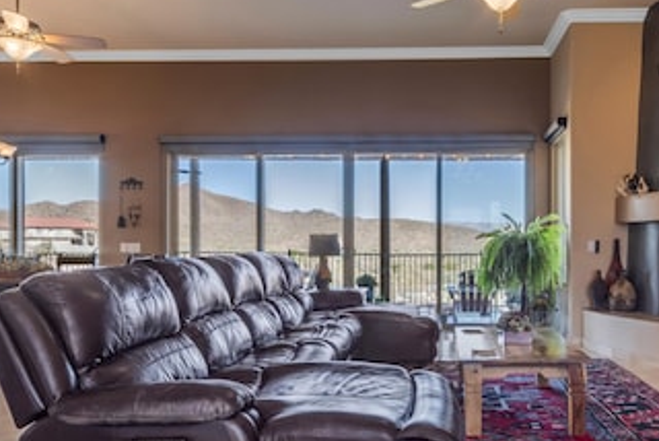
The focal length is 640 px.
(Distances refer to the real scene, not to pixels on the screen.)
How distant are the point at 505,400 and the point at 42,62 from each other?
682cm

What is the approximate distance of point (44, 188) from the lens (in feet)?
27.5

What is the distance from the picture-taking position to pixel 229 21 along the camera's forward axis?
686cm

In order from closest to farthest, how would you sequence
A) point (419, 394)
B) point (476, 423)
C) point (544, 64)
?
1. point (419, 394)
2. point (476, 423)
3. point (544, 64)

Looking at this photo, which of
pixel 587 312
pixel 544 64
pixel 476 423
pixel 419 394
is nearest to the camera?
pixel 419 394

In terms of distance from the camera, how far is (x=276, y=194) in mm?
7902

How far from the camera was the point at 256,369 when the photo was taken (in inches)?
120

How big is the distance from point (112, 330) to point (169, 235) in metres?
5.48

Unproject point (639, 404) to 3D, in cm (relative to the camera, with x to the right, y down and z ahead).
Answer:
(200, 119, 386)

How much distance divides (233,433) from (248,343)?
156 cm

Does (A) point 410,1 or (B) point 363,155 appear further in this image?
(B) point 363,155

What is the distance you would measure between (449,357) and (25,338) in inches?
83.8

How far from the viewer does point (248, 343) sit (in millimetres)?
3702

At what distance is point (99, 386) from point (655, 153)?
16.9ft

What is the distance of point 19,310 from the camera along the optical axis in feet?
7.77

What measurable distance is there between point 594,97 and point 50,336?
5.33m

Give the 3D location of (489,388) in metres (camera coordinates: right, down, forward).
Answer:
(1.17, 1.22, 4.50)

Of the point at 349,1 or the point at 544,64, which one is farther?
the point at 544,64

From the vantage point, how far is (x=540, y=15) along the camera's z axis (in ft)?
20.3

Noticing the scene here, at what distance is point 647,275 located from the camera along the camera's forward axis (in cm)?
559

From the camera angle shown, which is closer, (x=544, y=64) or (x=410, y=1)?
(x=410, y=1)

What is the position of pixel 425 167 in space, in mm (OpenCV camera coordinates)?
(1160, -619, 7553)

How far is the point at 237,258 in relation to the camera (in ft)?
14.1
